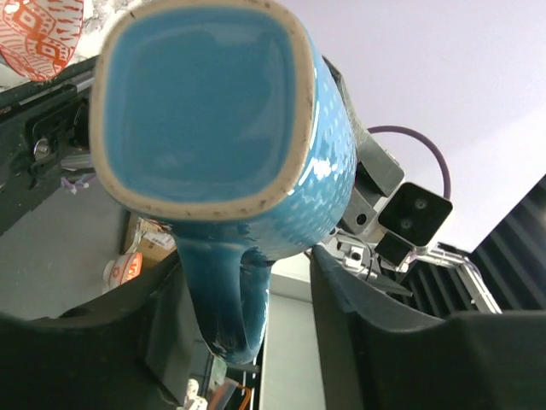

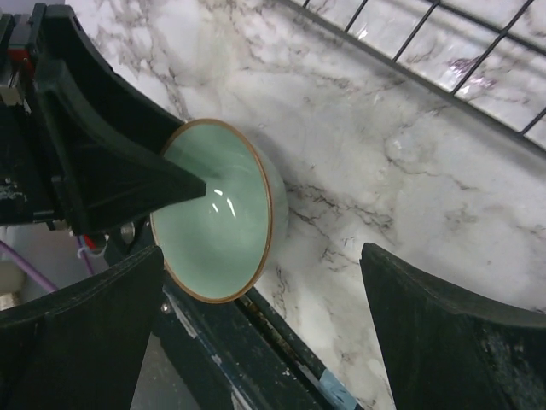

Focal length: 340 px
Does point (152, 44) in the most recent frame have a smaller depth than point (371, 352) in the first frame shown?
No
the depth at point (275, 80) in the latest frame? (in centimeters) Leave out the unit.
25.5
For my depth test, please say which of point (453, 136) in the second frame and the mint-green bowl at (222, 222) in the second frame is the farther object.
mint-green bowl at (222, 222) in the second frame
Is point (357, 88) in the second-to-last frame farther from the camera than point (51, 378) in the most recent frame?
Yes
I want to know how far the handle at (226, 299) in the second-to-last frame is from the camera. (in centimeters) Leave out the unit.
9.1
